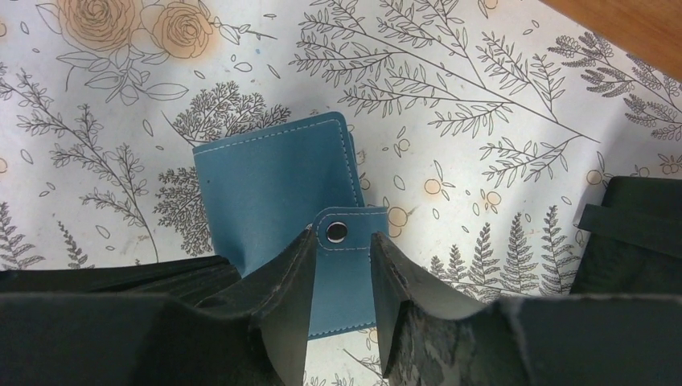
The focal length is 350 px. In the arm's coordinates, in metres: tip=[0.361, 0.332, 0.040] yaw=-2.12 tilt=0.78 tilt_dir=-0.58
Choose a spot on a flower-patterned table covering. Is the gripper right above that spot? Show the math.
Flower-patterned table covering: pixel (503, 110)
Where the gripper would land: (342, 237)
Error right in the image ≈ 0.084 m
Error up in the image ≈ 0.060 m
Image right, in the arm's axes = (cos(yaw), sin(yaw)) = (cos(-2.12), sin(-2.12)) = (-0.522, -0.853)
Image up, in the arm's axes = (-sin(yaw), cos(yaw)) = (0.853, -0.522)
Move = error right · image right + error up · image up = 0.084 · (-0.522, -0.853) + 0.060 · (0.853, -0.522) = (0.007, -0.103) m
Target = tip + move = (0.361, 0.332) + (0.007, -0.103) = (0.368, 0.229) m
Length of the move = √(0.007² + (-0.103)²) = 0.103 m
Lined up (within 0.02 m)? 0.103 ≥ 0.02, so no
